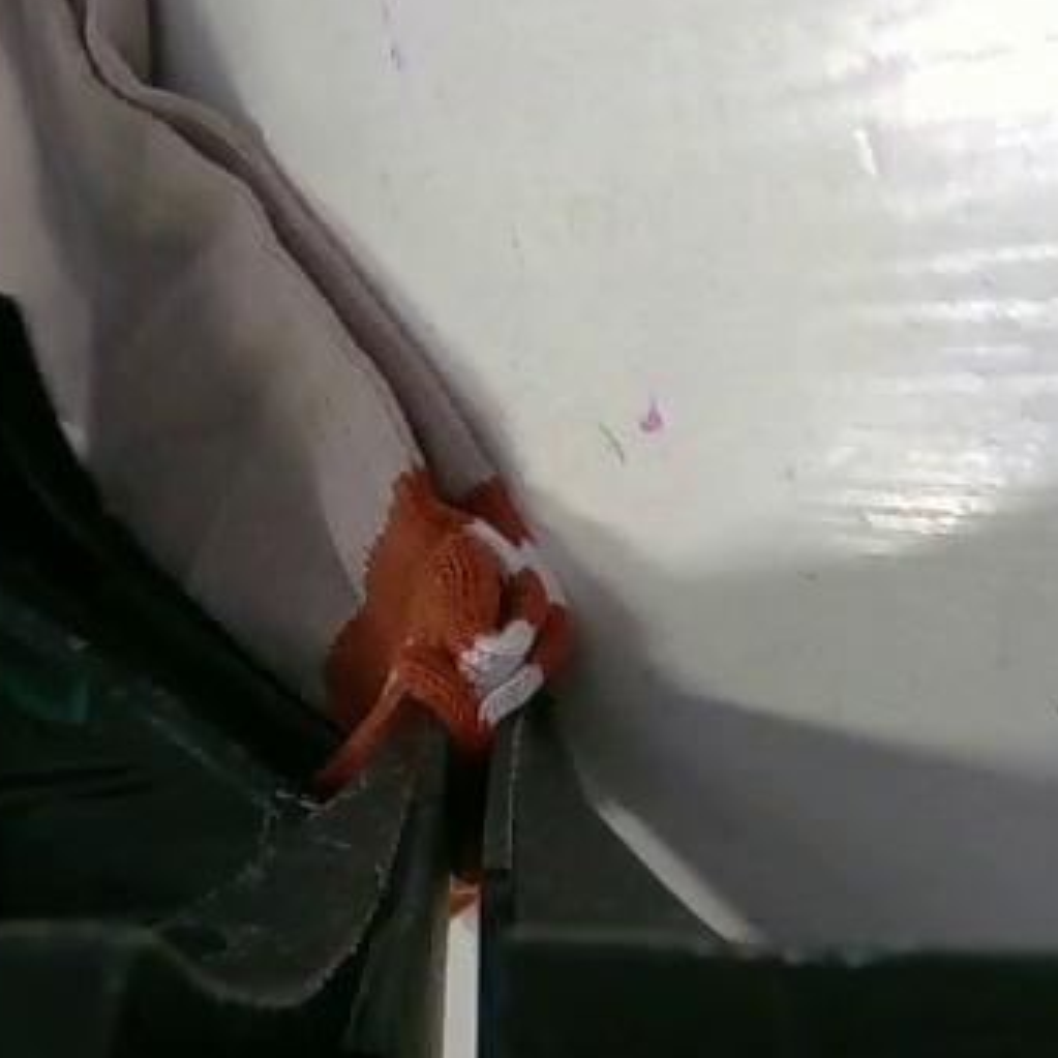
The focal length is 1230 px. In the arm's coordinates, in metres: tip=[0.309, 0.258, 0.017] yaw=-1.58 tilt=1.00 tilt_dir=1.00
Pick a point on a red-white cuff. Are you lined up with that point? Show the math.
Red-white cuff: at (454, 618)
Going straight down, the gripper lands at: (507, 706)
Gap right in the picture ≈ 0.004 m
Gap up in the picture ≈ 0.016 m
Picture right, in the arm's axes = (cos(yaw), sin(yaw)) = (cos(-1.58), sin(-1.58)) = (-0.009, -1.000)
Picture up, in the arm's axes = (-sin(yaw), cos(yaw)) = (1.000, -0.009)
Move = gap right × picture right + gap up × picture up = 0.004 × (-0.009, -1.000) + 0.016 × (1.000, -0.009) = (0.016, -0.004) m
Target = tip + move = (0.309, 0.258) + (0.016, -0.004) = (0.325, 0.254) m
Length of the move = √(0.016² + (-0.004)²) = 0.016 m
Lined up (within 0.02 m)? 0.016 < 0.02, so yes
